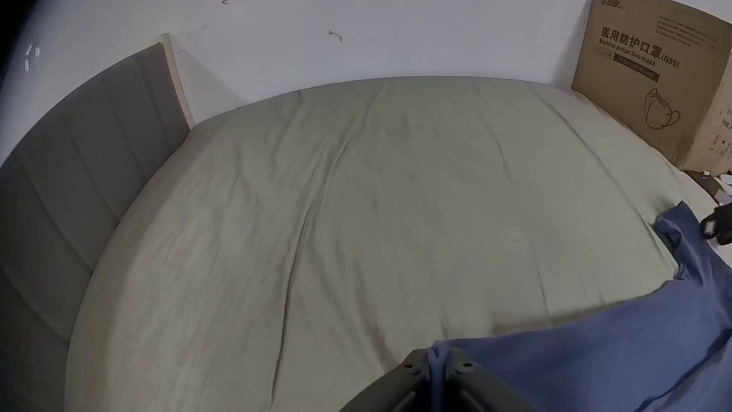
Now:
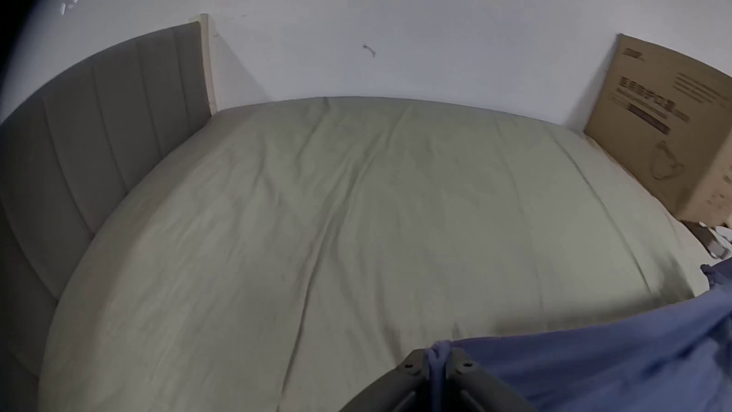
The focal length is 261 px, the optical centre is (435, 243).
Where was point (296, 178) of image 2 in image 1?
[272, 176]
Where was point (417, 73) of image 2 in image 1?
[389, 51]
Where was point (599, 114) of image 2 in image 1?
[585, 68]
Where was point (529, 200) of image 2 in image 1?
[517, 163]
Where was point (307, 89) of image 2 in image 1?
[280, 85]
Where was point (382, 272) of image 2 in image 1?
[362, 260]
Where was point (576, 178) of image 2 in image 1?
[567, 135]
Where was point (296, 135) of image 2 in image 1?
[270, 133]
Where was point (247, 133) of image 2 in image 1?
[223, 140]
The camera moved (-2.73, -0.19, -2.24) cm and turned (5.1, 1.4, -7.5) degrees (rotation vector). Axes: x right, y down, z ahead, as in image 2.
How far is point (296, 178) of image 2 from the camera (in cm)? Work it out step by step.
In image 1: (272, 176)
Lens distortion: too large to triangulate
Depth ≈ 38.3 cm
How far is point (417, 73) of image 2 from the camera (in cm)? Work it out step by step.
In image 1: (389, 51)
Lens distortion: too large to triangulate
Depth ≈ 75.8 cm
